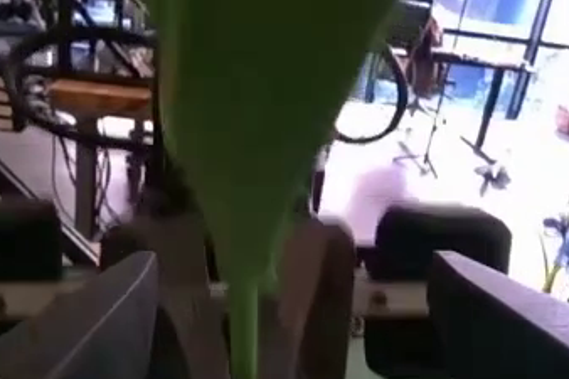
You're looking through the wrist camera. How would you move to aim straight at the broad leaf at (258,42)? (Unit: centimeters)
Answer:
1.0 to the left, 4.7 up
